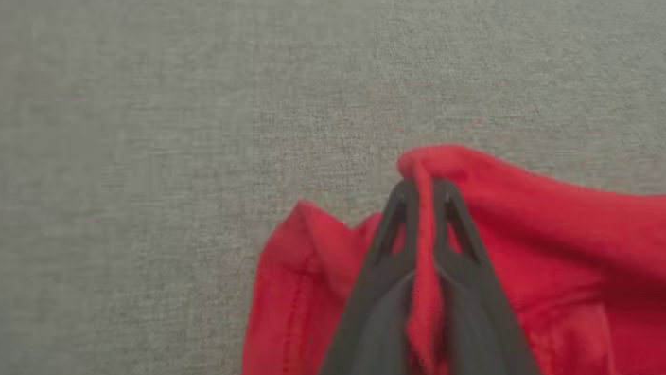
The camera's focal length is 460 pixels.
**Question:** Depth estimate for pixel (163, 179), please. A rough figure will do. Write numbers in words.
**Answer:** six inches

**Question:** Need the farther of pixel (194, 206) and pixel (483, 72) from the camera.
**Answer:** pixel (483, 72)

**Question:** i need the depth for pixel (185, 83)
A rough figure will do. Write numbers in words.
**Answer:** seven inches

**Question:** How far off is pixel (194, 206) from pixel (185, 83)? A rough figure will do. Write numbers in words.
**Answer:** two inches

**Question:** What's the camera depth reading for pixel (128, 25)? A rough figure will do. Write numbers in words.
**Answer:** eight inches

